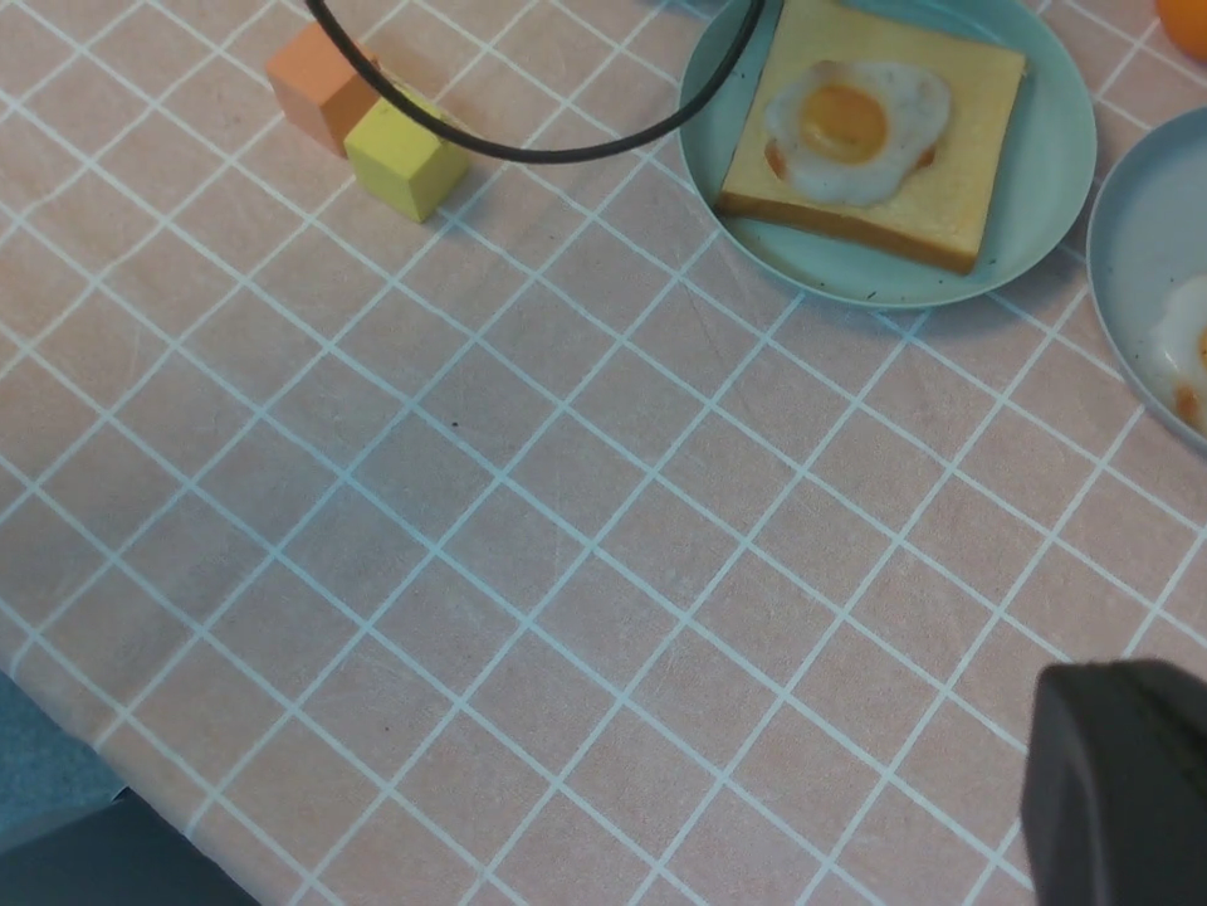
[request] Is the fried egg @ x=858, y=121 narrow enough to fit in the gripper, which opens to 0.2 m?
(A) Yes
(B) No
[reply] (A)
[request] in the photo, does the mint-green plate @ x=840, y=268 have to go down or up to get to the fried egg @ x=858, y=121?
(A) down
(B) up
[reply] (B)
